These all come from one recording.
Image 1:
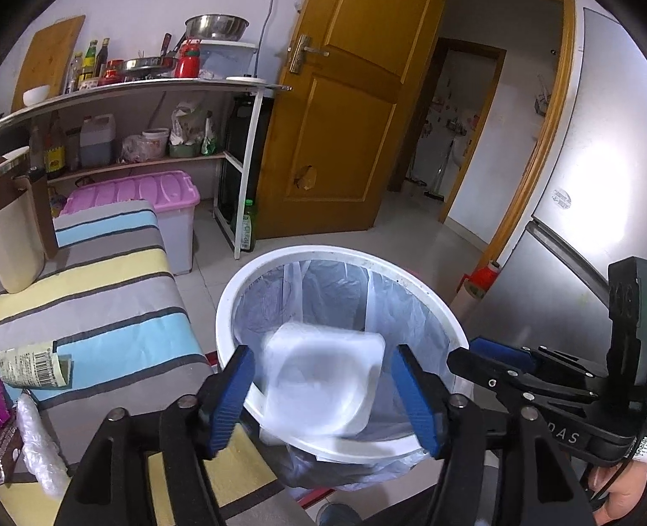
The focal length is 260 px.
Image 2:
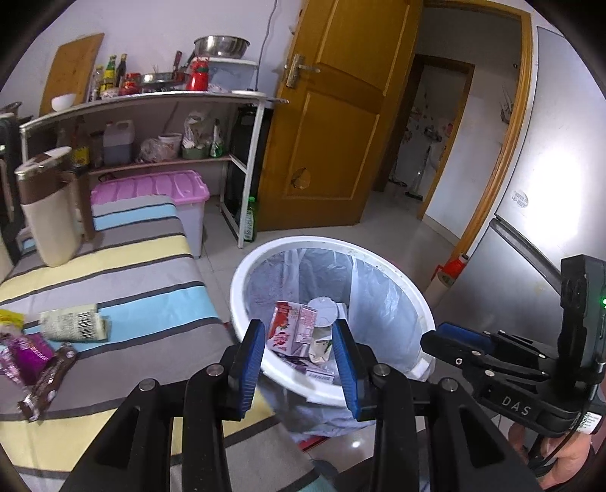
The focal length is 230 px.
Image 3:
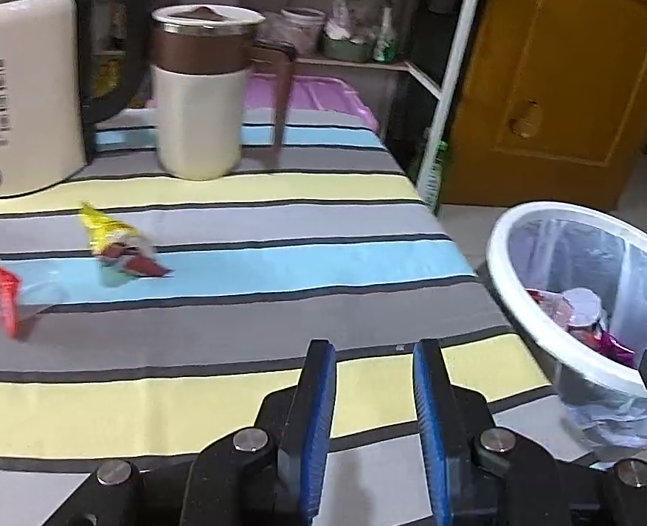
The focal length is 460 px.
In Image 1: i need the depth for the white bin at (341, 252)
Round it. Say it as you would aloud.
thirty-two centimetres
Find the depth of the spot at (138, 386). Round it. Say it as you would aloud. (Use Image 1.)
thirteen centimetres
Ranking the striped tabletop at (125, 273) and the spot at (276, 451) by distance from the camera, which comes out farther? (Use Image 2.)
the striped tabletop at (125, 273)
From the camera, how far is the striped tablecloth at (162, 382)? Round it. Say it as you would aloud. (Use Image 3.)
twenty-two centimetres
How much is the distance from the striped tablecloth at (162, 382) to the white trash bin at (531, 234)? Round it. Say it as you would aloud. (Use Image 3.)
thirty-six centimetres
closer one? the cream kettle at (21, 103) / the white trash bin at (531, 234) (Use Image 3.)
the cream kettle
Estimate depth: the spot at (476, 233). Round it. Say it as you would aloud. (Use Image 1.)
two hundred sixteen centimetres
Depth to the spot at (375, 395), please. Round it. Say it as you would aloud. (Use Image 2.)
seven centimetres
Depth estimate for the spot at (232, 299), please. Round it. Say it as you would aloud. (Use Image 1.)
twenty-one centimetres
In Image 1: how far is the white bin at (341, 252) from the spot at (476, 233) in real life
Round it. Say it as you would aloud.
two hundred thirty-four centimetres
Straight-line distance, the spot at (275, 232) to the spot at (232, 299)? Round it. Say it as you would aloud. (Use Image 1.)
one hundred ten centimetres
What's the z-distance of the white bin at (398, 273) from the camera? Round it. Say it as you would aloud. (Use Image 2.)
thirty-two centimetres
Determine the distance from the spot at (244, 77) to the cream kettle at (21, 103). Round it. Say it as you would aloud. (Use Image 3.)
nineteen centimetres
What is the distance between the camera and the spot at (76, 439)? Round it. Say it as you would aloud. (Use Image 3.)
eighteen centimetres
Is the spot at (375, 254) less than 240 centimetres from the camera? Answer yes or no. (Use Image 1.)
yes
